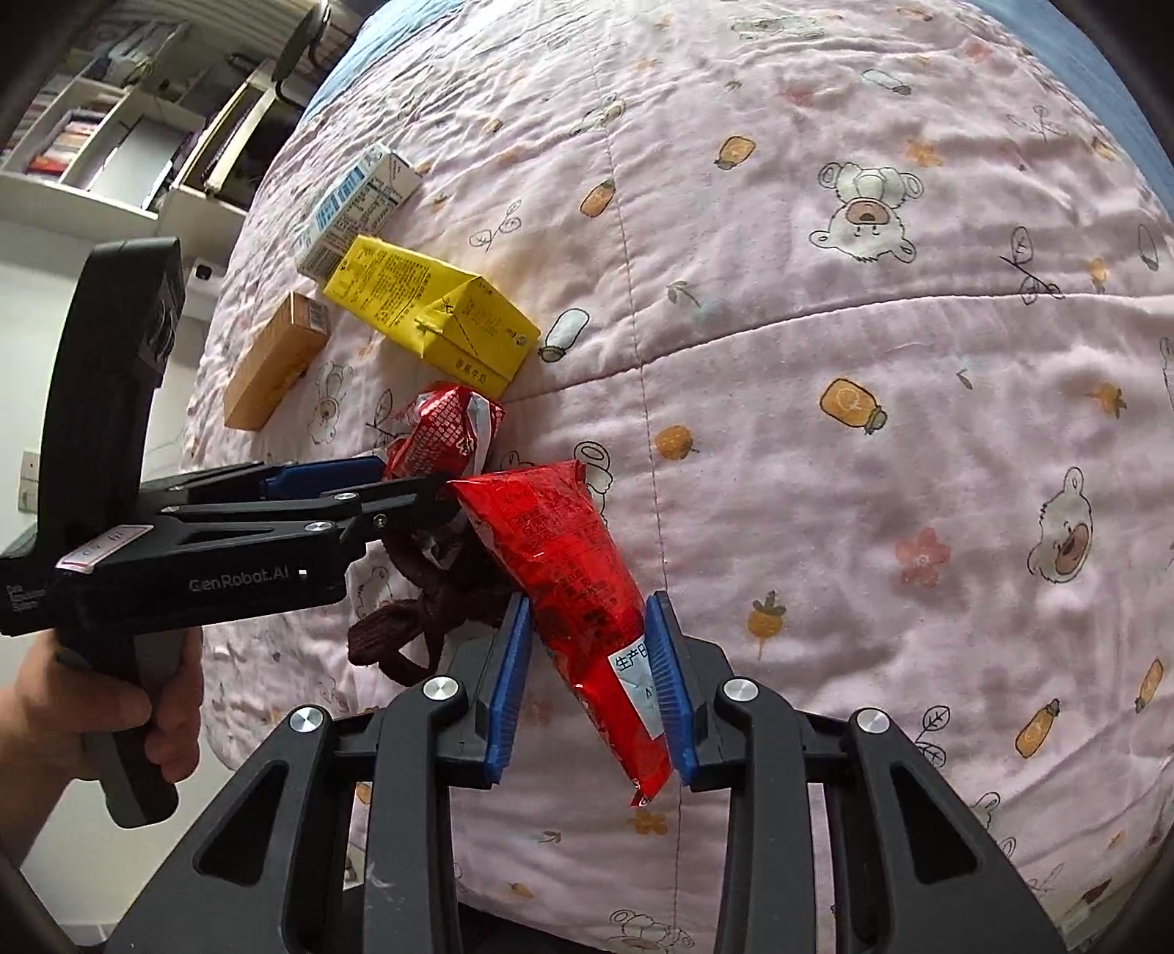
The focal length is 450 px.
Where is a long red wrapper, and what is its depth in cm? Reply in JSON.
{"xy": [536, 518], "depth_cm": 12.6}
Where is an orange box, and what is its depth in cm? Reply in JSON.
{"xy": [295, 332], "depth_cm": 24.9}
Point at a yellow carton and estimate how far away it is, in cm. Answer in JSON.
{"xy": [442, 312], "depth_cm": 15.1}
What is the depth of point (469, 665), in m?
0.09
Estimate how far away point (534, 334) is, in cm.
18.5
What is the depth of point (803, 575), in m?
0.13
